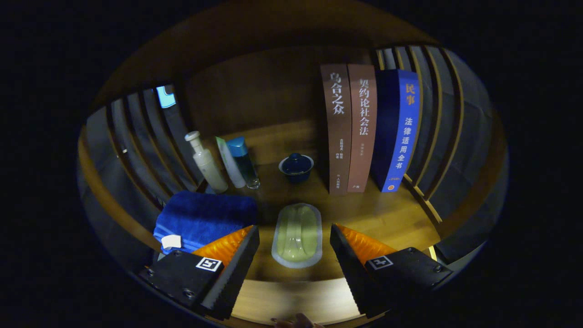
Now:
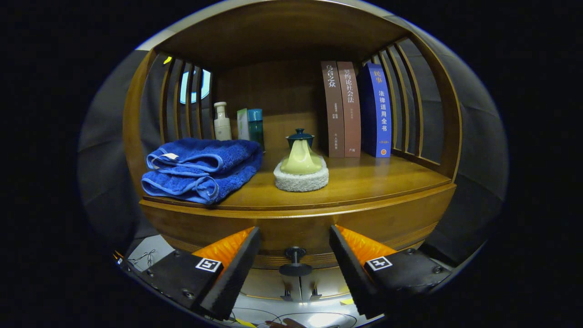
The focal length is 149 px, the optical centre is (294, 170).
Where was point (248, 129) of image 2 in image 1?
[236, 165]
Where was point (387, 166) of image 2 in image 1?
[388, 216]
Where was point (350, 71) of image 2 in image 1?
[370, 82]
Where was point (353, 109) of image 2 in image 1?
[364, 144]
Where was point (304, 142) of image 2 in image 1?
[299, 227]
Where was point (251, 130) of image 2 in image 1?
[239, 167]
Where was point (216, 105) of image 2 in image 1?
[188, 138]
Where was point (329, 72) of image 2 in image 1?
[334, 86]
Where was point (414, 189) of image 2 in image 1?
hidden
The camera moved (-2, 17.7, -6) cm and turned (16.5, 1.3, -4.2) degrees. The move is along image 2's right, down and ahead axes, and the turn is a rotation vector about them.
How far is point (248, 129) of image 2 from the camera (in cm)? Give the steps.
In image 1: (236, 165)
Lens distortion: too large to triangulate
Depth ≈ 36.1 cm
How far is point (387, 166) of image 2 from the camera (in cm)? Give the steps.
In image 1: (388, 216)
Lens distortion: too large to triangulate
Depth ≈ 24.7 cm
